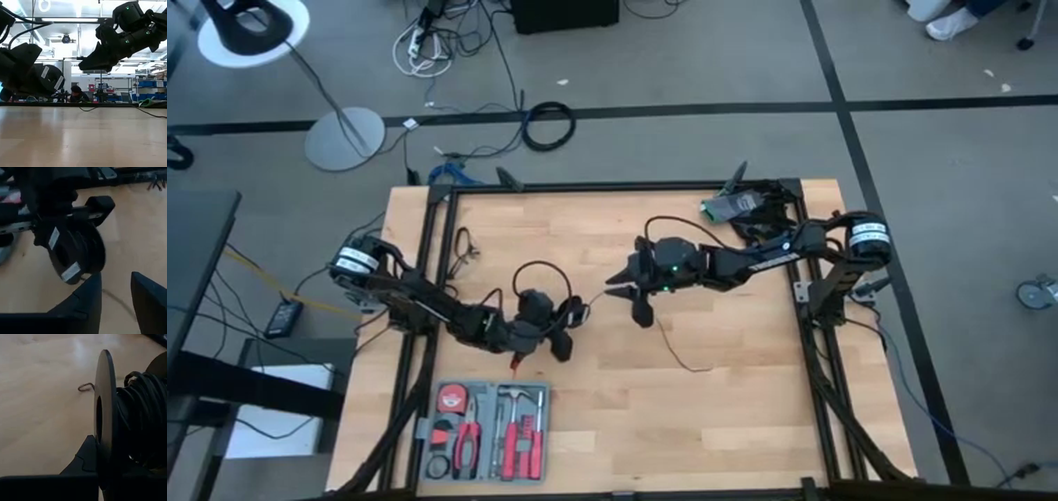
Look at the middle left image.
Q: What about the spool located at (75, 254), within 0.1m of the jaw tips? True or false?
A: True.
